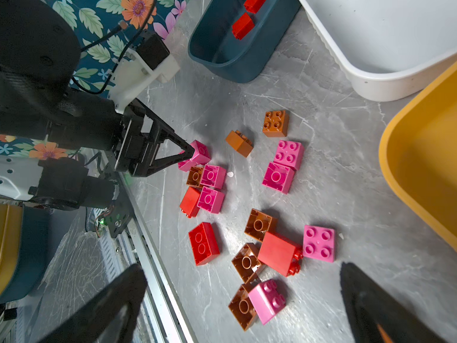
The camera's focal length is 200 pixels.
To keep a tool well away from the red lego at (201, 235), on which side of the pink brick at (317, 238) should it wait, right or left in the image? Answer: right
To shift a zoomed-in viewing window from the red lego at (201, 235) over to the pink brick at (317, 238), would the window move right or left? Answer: right
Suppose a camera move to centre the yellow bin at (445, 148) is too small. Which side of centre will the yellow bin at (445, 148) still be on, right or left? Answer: right
